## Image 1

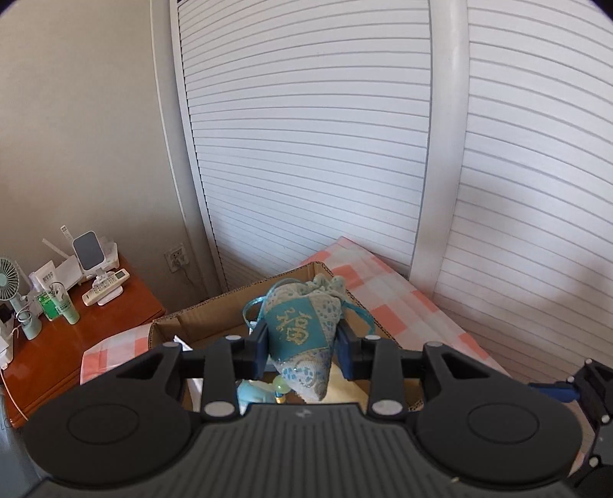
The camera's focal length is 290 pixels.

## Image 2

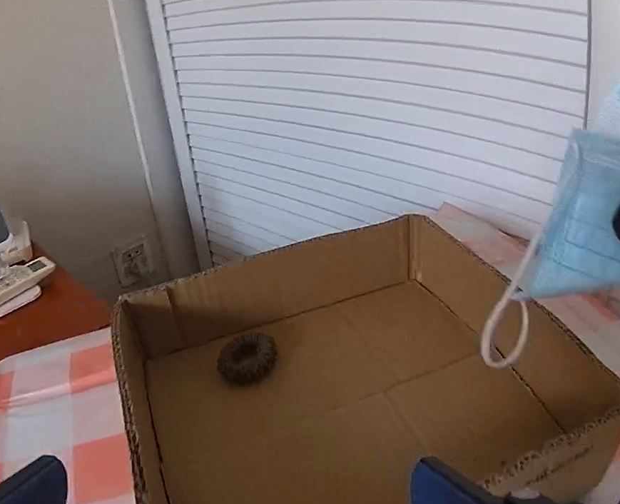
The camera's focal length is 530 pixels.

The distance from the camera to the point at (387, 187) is 0.689 metres.
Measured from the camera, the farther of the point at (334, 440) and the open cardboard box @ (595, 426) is the point at (334, 440).
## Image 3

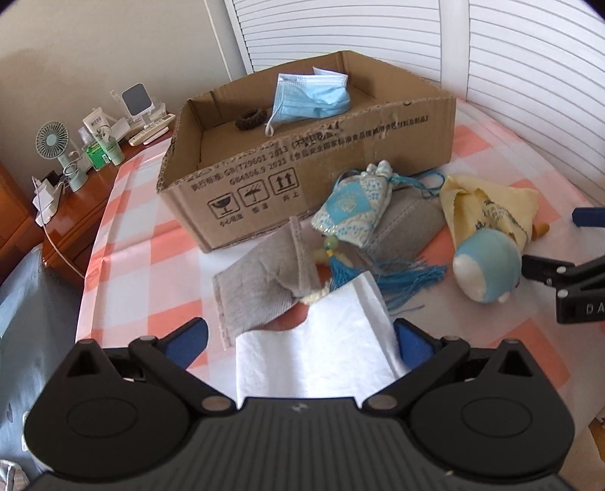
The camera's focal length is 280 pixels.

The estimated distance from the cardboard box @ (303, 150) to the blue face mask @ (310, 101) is 0.157 metres.
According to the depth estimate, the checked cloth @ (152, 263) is 0.252 metres from the camera.
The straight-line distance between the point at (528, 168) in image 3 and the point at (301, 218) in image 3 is 0.258 metres.
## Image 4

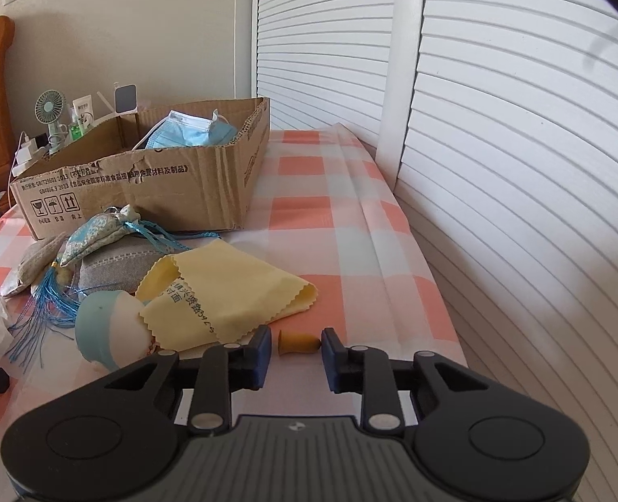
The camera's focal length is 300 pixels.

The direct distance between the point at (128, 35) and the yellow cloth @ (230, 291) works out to 1.046 metres.
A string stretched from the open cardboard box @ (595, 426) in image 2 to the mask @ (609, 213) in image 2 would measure 0.105 metres.
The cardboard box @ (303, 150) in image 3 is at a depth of 0.192 metres.
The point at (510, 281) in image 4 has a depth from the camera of 0.265 metres.
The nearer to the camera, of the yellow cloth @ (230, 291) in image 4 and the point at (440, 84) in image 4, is the yellow cloth @ (230, 291) in image 4.
